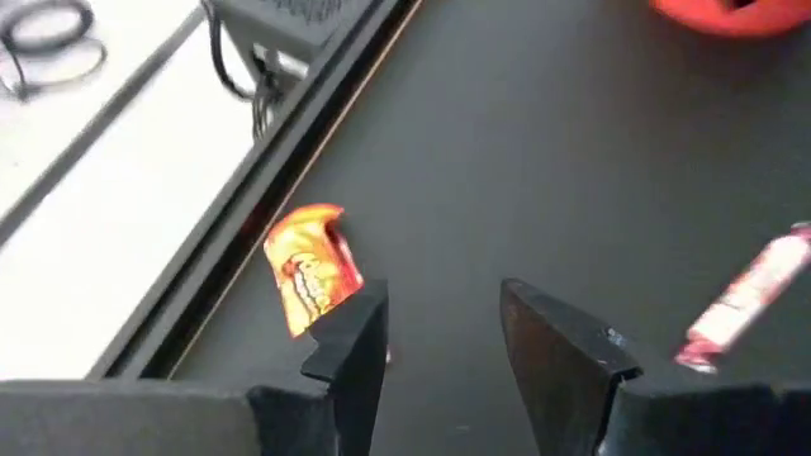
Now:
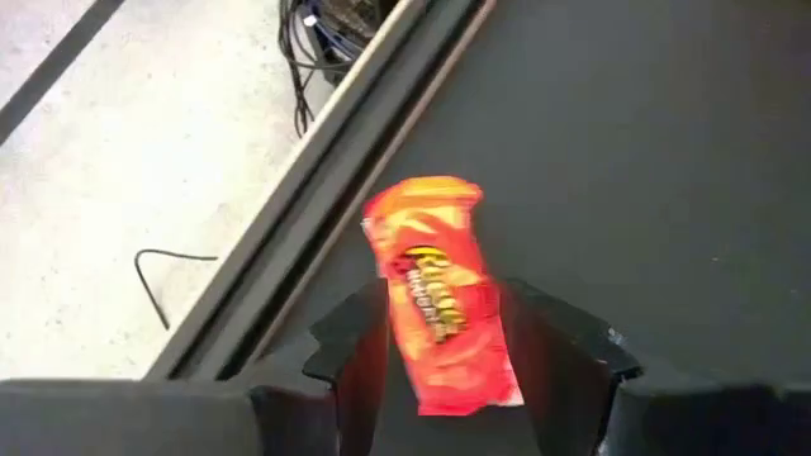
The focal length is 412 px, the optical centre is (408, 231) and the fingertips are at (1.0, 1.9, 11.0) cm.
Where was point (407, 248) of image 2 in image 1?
[291, 257]
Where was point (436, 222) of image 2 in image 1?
[308, 235]
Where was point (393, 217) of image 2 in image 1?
[281, 236]
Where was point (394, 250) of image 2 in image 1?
[283, 259]
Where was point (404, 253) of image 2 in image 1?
[290, 261]
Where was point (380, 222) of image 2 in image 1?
[274, 241]
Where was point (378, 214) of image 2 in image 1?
[273, 237]
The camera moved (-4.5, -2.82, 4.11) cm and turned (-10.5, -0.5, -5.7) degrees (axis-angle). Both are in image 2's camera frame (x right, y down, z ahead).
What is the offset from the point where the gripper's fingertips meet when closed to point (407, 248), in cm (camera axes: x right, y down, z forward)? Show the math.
Same point in image 1: (291, 257)
Lens distortion: small
Without the rotation = (291, 257) rotated by (10.5, 0.5, 5.7) degrees = (296, 170)
Shift in x = 296 - 407 = -111 px
Pixels from centre = 296 - 408 = -112 px
Depth = (focal length * move right - pixels from centre * move ahead) / shift = (412 * (-4.5) - (-112) * 4.11) / (-111) = (-1854 - (-460.32)) / (-111) = -1393.68 / (-111) = 12.6 cm
Right of the camera = (x - centre x) * depth / focal length = (407 - 408) * 12.6 / 412 = 0.0 cm
Down from the camera = (y - centre y) * depth / focal length = (248 - 231) * 12.6 / 412 = 0.5 cm
From the fingertips = (right, down, depth) - fingertips = (0.0, 0.5, 12.6) - (1.0, 1.9, 11.0) = (-1.0, -1.4, 1.6) cm
Between the fingers? no
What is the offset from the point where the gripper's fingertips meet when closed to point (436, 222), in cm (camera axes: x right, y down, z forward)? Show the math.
Same point in image 1: (308, 235)
Lens distortion: small
Without the rotation = (308, 235) rotated by (10.5, 0.5, 5.7) degrees = (314, 149)
Shift in x = 314 - 436 = -122 px
Pixels from centre = 314 - 408 = -94 px
Depth = (focal length * move right - pixels from centre * move ahead) / shift = (412 * (-4.5) - (-94) * 4.11) / (-122) = (-1854 - (-386.34)) / (-122) = -1467.66 / (-122) = 12.0 cm
Right of the camera = (x - centre x) * depth / focal length = (436 - 408) * 12.0 / 412 = 0.8 cm
Down from the camera = (y - centre y) * depth / focal length = (222 - 231) * 12.0 / 412 = -0.3 cm
From the fingertips = (right, down, depth) - fingertips = (0.8, -0.3, 12.0) - (1.0, 1.9, 11.0) = (-0.2, -2.2, 1.0) cm
Between the fingers? no
